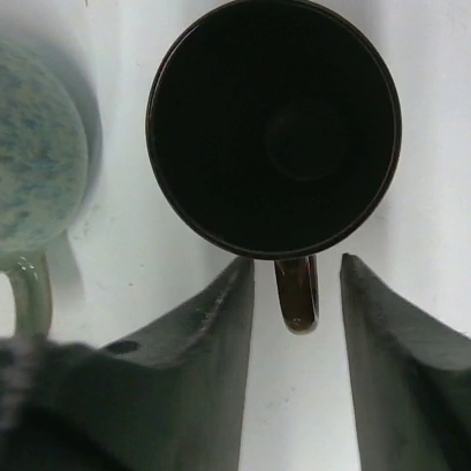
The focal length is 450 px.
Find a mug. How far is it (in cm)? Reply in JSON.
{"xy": [274, 119], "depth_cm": 18.8}
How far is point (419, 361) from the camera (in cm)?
6.5
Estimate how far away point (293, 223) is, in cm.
13.9
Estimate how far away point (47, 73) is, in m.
0.183
